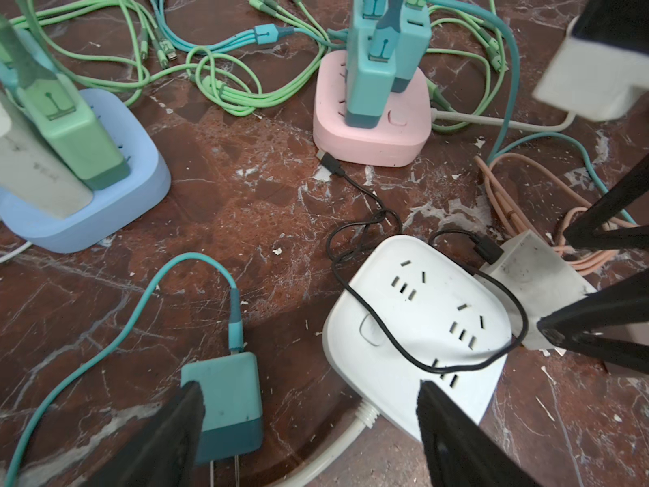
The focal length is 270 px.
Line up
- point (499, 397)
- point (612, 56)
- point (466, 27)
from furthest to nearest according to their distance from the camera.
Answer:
1. point (466, 27)
2. point (499, 397)
3. point (612, 56)

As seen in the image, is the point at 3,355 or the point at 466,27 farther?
the point at 466,27

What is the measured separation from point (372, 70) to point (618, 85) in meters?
0.12

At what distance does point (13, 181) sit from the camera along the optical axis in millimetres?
125

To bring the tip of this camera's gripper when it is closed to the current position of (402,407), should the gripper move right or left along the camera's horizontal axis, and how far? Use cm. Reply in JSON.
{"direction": "right", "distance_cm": 4.8}

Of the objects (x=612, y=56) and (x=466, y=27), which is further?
(x=466, y=27)

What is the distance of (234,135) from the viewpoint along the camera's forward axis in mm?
237

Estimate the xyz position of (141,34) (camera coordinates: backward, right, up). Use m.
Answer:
(-0.257, -0.181, 0.192)

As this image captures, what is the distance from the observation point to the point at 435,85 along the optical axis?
29.4 centimetres

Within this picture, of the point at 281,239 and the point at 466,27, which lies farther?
the point at 466,27

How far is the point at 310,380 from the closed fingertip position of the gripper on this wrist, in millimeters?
88

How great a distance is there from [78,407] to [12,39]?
0.577 feet

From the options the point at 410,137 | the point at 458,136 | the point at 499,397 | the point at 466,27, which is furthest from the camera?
the point at 466,27

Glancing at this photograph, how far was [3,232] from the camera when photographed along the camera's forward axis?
18.1 centimetres

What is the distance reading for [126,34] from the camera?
26.4 cm

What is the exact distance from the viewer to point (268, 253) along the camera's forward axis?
0.20 meters

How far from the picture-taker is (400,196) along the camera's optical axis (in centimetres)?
23.7

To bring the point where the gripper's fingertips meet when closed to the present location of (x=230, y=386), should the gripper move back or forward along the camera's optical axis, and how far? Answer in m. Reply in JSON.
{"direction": "forward", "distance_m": 0.051}

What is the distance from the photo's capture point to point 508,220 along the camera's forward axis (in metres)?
0.23

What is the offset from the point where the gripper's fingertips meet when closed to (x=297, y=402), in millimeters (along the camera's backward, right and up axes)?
(-77, -11, -43)

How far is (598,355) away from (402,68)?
20.7 centimetres

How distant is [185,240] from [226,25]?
0.772 feet

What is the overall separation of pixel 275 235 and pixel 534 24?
0.42 m

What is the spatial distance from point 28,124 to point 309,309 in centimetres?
18.1

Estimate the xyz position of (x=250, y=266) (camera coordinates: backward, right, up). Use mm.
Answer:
(-197, -55, -15)

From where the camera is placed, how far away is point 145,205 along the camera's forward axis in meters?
0.19

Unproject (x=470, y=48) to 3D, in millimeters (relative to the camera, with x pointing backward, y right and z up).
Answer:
(-325, 168, 211)
